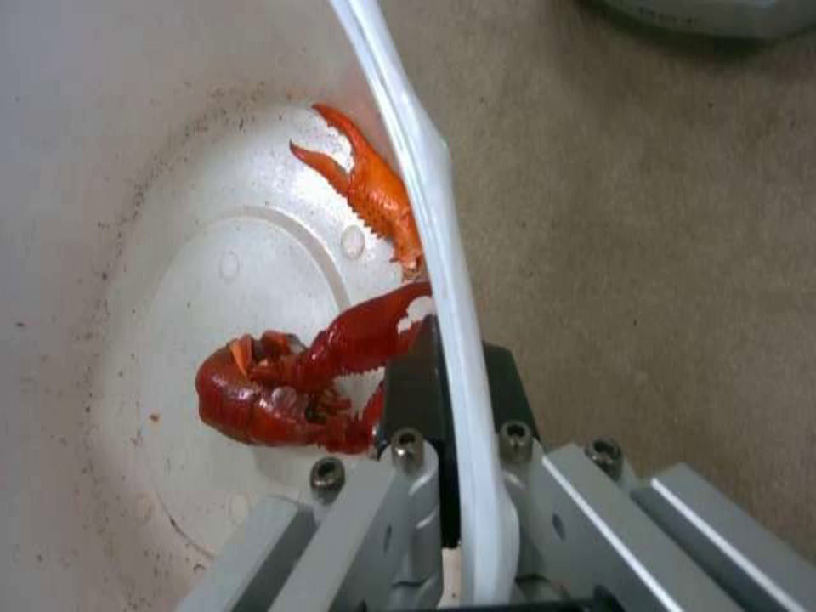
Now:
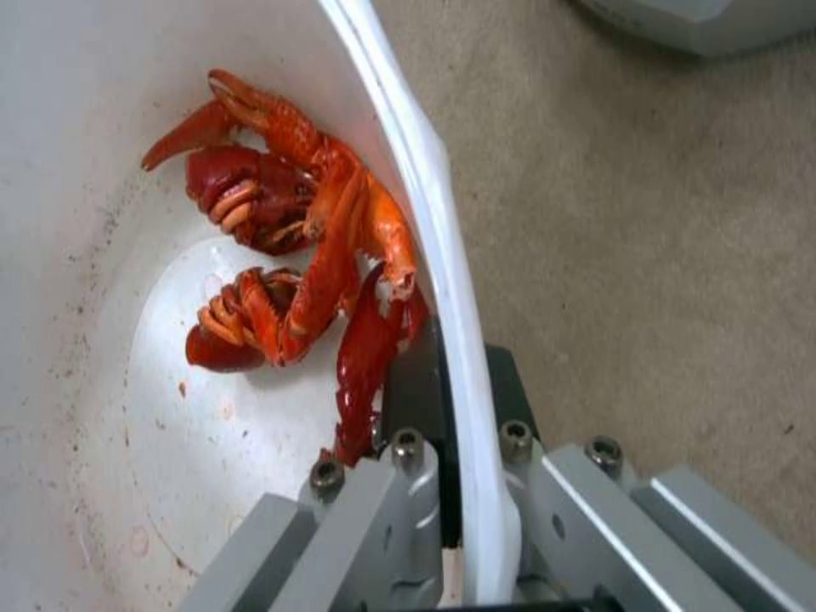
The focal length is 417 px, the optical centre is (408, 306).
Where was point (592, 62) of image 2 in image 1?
[636, 68]
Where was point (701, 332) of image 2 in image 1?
[797, 325]
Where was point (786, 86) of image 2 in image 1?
out of view
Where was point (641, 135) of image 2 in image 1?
[699, 132]
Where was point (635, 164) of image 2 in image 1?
[696, 162]
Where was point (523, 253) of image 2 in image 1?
[583, 275]
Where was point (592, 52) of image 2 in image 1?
[633, 58]
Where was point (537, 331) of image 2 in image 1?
[609, 354]
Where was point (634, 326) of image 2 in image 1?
[718, 331]
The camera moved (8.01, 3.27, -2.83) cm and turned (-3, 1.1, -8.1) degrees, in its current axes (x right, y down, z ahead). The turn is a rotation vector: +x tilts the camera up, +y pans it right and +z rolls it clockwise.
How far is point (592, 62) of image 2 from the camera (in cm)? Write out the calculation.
In image 1: (636, 68)
Lens distortion: small, but non-square pixels can throw off triangulation
Depth ≈ 63.6 cm
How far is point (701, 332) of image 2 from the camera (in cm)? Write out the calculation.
In image 1: (797, 325)
Lens distortion: small
With the camera's turn undone = (797, 325) rotated by (3, -1.1, 8.1) degrees = (776, 356)
Disparity in x = 776 - 701 = 75 px
Pixels from centre = 776 - 408 = 368 px
Depth = (focal length * move right - pixels from centre * move ahead) / disparity = (417 * 8.01 - 368 * (-2.83)) / 75 = (3340.17 - (-1041.44)) / 75 = 4381.61 / 75 = 58.4 cm
